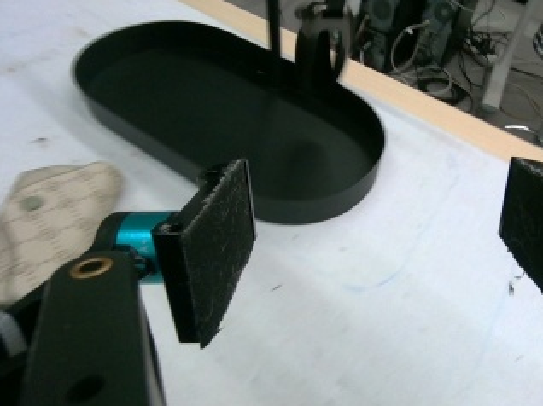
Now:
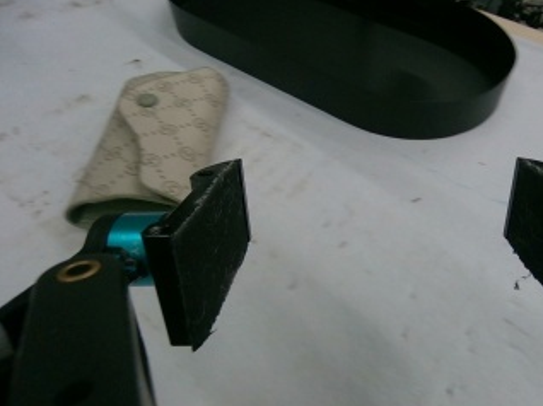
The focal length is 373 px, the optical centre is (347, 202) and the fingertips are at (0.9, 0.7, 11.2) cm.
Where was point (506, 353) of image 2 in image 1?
out of view
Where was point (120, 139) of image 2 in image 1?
[0, 243]
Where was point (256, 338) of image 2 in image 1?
out of view
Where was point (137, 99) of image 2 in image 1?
[22, 202]
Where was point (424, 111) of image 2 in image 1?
[310, 196]
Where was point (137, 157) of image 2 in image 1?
[12, 264]
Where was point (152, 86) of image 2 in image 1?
[40, 186]
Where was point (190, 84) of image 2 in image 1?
[78, 182]
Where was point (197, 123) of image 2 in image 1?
[79, 223]
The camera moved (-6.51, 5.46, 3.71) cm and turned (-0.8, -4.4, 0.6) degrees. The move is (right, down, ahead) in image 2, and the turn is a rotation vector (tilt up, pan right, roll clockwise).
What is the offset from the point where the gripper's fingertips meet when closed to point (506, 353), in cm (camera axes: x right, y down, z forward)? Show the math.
Same point in image 1: out of view, so can't triangulate
Depth by eye ≈ 15.9 cm
Right of the camera = (x − centre x) × depth ÷ focal length = (506 − 347) × 15.9 ÷ 373 = 6.8 cm
Down from the camera = (y − centre y) × depth ÷ focal length = (353 − 202) × 15.9 ÷ 373 = 6.4 cm
Offset = (right, down, depth) − fingertips = (6.8, 6.4, 15.9) − (0.9, 0.7, 11.2) = (5.9, 5.7, 4.7) cm
If I closed now, would that point be between the fingertips? no
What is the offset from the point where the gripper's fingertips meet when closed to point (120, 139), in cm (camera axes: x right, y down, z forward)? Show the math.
Same point in image 1: (0, 243)
Lens distortion: small
Corrected for the turn = (0, 243) rotated by (0.8, 4.4, -0.6) degrees = (51, 239)
Shift in y = 239 − 139 = 100 px
Pixels from centre = 239 − 202 = 37 px
Depth = (focal length × move down − pixels from centre × move ahead) ÷ shift = (373 × 5.46 − 37 × 3.71) ÷ 100 = (2036.58 − 137.27) ÷ 100 = 1899.31 ÷ 100 = 19.0 cm
Right of the camera ≈ -11.7 cm
Down from the camera ≈ -3.3 cm
Offset = (right, down, depth) − fingertips = (-11.7, -3.3, 19.0) − (0.9, 0.7, 11.2) = (-12.6, -4.0, 7.8) cm
If I closed now, would that point be between the fingertips? no
